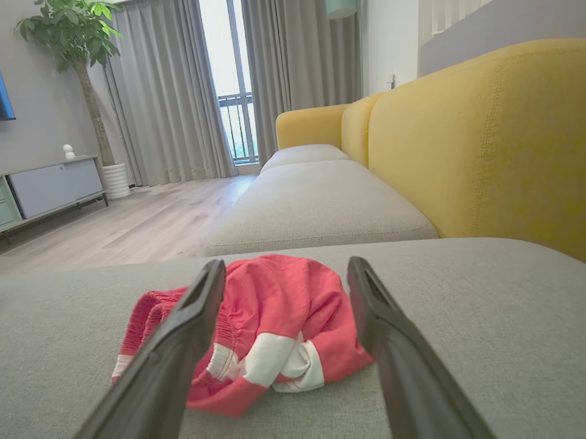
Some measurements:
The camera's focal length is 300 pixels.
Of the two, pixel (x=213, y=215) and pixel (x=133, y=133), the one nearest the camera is pixel (x=213, y=215).
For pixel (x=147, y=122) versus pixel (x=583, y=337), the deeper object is pixel (x=147, y=122).
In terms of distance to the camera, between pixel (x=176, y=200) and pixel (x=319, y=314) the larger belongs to pixel (x=176, y=200).
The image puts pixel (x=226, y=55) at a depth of 365 cm.
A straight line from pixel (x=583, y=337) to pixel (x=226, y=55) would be 409 cm long.
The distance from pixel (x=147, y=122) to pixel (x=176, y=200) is 155 cm.
